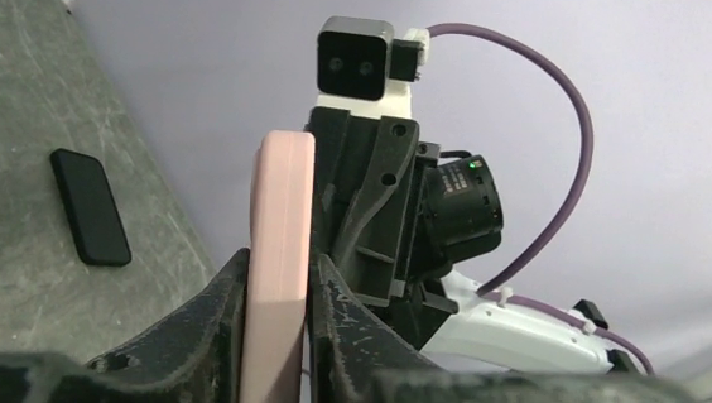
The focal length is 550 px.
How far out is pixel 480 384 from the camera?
0.114ft

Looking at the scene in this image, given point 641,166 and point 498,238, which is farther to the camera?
point 641,166

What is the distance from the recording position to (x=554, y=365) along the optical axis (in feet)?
1.569

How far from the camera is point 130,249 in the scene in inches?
26.16

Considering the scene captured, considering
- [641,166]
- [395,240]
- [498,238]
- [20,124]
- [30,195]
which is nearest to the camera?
[395,240]

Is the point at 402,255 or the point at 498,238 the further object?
the point at 498,238

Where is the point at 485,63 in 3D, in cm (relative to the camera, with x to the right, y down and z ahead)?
(18.4, -19.8, 80.2)

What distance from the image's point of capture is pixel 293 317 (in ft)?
0.371

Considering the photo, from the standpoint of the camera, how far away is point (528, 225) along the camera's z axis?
2.720 feet

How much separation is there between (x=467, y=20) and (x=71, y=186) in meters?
0.580

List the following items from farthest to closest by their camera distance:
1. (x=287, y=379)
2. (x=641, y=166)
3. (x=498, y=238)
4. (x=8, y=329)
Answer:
1. (x=641, y=166)
2. (x=8, y=329)
3. (x=498, y=238)
4. (x=287, y=379)

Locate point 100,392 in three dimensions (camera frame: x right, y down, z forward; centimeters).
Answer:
(-1.9, 1.4, 3.9)

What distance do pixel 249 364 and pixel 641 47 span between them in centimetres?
83.4

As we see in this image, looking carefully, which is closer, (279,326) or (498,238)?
(279,326)

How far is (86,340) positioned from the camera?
1.732ft

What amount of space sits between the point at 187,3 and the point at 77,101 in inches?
9.63

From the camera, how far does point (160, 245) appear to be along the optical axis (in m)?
0.732

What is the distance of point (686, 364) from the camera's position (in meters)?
0.862

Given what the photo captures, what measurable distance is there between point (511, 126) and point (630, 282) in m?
0.294

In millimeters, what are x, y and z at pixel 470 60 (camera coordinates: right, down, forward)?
(163, -205, 803)

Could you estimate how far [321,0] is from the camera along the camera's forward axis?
2.673ft

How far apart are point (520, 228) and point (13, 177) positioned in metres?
0.673

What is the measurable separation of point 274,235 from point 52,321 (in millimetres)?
485
